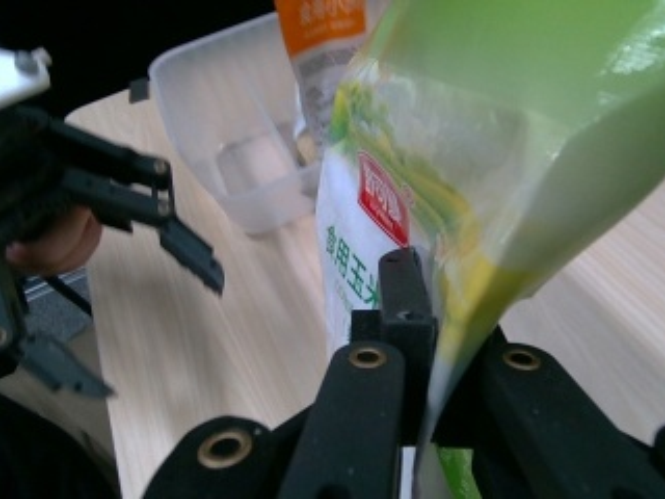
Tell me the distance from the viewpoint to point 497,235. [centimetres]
Roughly 6.3 cm from the viewpoint.
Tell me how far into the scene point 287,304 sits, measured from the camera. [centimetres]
30.7 cm.
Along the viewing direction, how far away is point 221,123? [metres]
Close to 0.406 m.
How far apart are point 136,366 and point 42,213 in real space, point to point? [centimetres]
I get 12.4 cm.
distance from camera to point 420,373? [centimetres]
About 7.7 cm.
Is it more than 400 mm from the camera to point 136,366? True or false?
False.
